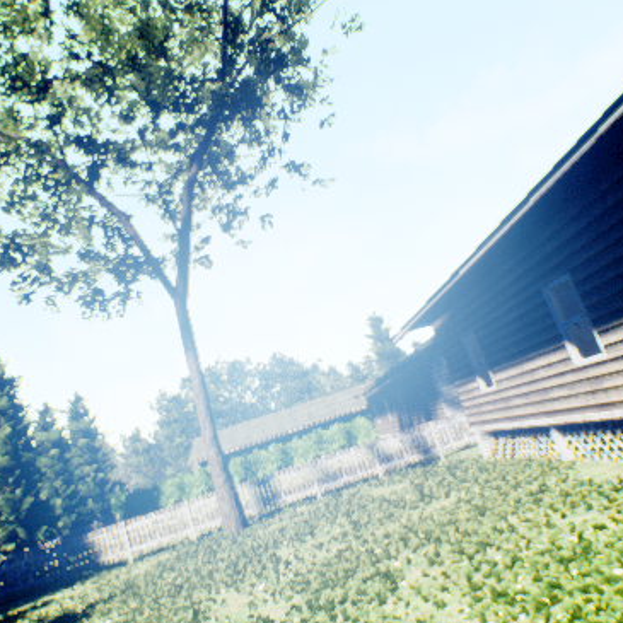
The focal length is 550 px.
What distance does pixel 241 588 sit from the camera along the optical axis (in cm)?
955

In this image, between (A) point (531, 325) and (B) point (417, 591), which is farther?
(A) point (531, 325)

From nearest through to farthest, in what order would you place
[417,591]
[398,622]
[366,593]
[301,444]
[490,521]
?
[398,622], [417,591], [366,593], [490,521], [301,444]

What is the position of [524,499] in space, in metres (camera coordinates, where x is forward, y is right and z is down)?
(9.38, 3.57, 3.19)

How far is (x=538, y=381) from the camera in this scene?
12092mm

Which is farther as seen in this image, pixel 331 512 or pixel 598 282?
pixel 331 512

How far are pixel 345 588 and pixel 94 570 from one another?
52.6ft

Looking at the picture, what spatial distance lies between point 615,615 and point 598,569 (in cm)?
94

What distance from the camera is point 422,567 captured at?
24.2ft

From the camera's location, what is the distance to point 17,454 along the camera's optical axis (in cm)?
3179

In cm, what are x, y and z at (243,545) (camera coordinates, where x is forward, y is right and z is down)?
(1419, -183, 619)

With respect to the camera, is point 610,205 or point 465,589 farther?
point 610,205

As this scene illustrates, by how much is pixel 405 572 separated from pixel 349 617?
1.45 metres

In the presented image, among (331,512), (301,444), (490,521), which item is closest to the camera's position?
(490,521)

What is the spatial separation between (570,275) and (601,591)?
5994mm

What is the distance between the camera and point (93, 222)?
18.7m

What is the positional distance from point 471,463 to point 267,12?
1672cm

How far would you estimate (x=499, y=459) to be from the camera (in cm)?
1509

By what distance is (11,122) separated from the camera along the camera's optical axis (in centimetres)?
1521

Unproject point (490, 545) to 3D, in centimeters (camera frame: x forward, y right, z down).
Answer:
(761, 244, 323)

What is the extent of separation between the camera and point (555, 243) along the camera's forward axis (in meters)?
9.96

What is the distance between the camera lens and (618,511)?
7196 mm

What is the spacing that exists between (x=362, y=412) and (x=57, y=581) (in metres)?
32.8
